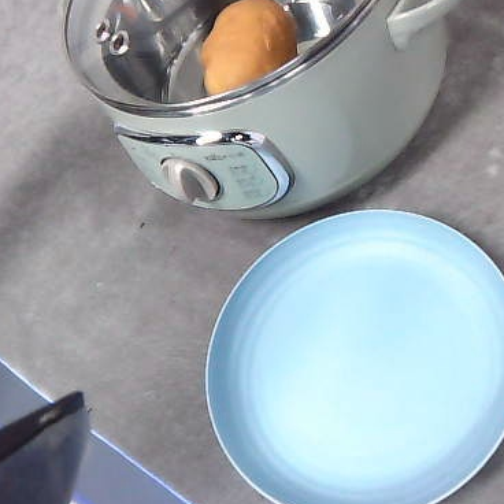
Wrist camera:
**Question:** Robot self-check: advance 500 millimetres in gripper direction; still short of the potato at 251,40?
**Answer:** no

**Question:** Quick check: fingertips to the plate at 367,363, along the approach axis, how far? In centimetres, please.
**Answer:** 23.5 centimetres

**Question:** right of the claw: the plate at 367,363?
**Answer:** yes

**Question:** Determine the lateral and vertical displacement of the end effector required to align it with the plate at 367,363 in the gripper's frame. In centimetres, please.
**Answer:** right 4.0 centimetres, down 11.4 centimetres

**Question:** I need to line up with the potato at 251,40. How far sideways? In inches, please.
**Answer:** left 1.4 inches

